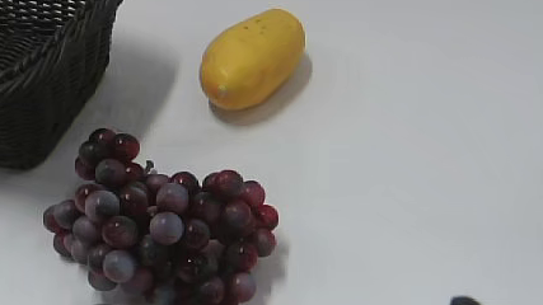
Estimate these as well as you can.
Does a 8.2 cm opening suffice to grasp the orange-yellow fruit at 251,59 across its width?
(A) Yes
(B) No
A
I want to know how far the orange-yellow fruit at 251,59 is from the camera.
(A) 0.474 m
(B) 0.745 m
A
